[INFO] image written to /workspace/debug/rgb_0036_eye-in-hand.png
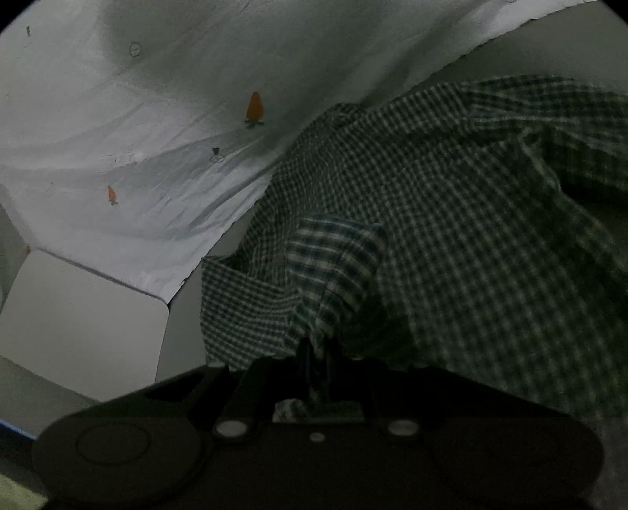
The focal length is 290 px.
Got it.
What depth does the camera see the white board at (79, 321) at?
About 0.625 m.
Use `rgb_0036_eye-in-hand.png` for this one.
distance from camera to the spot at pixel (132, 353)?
About 0.706 m.
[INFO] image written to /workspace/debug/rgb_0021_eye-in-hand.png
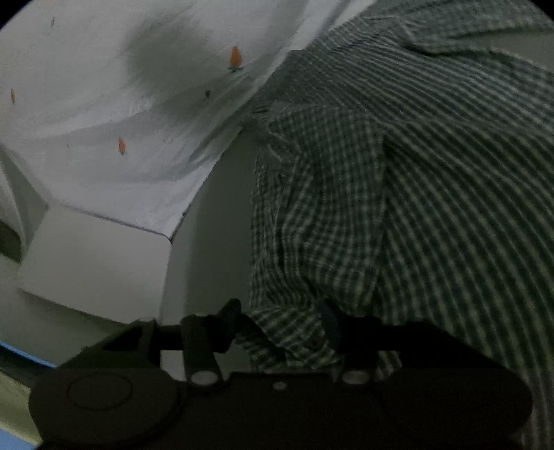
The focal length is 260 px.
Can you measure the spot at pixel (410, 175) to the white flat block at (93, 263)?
About 0.955 m.
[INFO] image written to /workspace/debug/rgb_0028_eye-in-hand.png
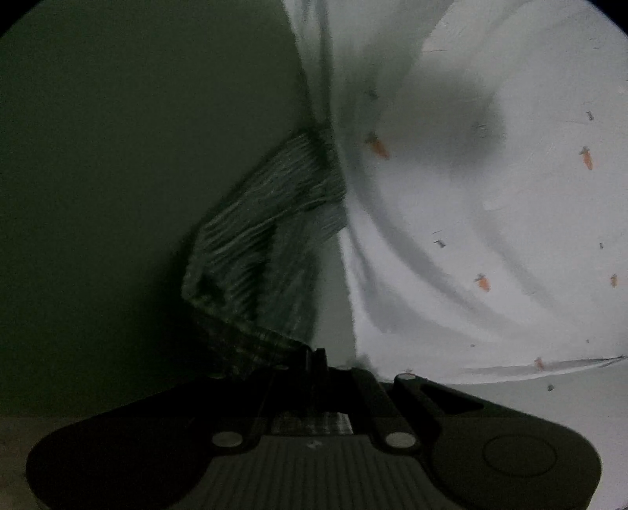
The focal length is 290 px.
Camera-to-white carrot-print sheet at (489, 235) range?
About 0.619 m.
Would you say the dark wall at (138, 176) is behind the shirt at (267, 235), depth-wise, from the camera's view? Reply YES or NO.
NO.
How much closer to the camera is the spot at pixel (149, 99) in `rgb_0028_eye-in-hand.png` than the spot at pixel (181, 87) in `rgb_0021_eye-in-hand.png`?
0.355 m.
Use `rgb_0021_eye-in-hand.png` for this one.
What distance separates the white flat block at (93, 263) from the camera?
About 0.729 m.
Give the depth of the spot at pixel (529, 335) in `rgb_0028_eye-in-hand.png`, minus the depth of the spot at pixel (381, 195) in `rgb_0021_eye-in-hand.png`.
0.620 m.
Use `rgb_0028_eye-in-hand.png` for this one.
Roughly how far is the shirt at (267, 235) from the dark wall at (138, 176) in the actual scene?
About 0.190 m.
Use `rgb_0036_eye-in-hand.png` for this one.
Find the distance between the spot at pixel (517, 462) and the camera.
About 0.037 m.
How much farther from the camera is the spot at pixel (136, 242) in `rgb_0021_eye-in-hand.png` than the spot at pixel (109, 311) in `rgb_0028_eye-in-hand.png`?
0.689 m.
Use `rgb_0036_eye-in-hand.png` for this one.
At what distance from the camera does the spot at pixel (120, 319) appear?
About 0.716 m.
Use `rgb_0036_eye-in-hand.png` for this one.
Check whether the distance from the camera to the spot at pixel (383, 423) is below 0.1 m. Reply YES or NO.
YES.
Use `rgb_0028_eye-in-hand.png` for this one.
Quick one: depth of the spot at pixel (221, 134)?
About 0.294 m.
